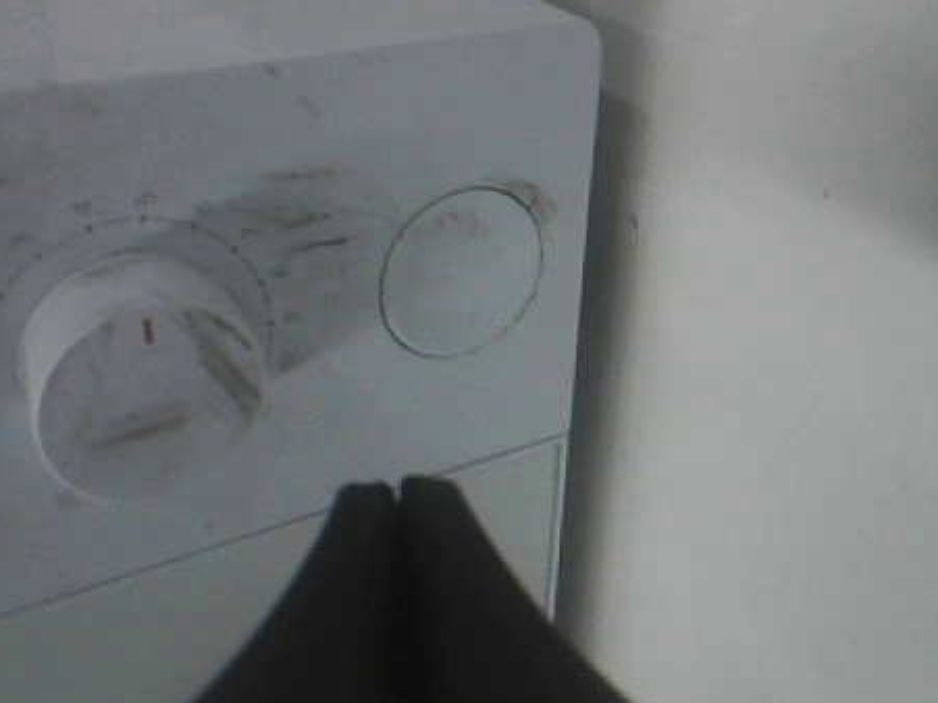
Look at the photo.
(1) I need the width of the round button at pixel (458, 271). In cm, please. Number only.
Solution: 3.5
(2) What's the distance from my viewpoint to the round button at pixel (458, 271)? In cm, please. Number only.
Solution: 19.8
